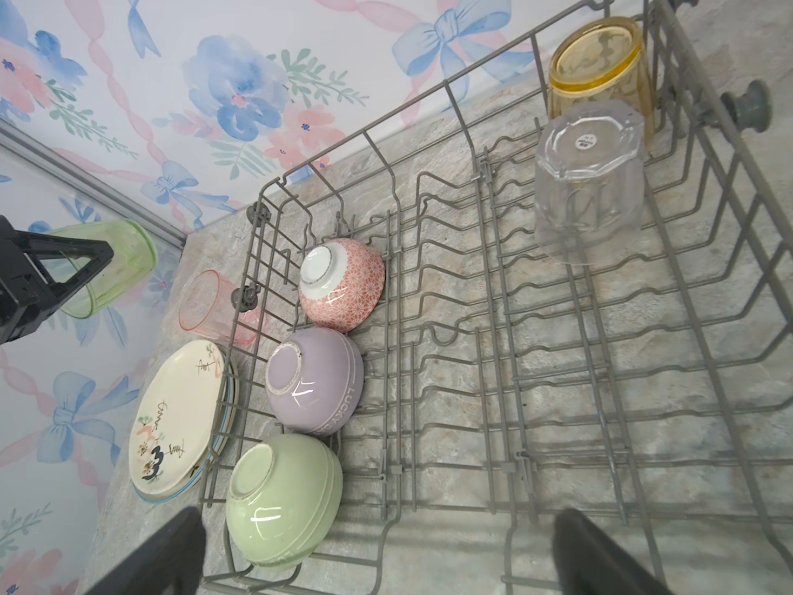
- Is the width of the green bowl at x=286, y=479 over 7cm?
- yep
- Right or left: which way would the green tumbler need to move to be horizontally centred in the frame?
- right
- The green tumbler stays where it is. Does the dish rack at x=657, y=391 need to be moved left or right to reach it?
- left
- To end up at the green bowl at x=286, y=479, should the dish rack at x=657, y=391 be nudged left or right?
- left
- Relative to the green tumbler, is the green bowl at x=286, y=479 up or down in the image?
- down
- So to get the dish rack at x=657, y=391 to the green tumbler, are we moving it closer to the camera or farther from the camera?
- farther
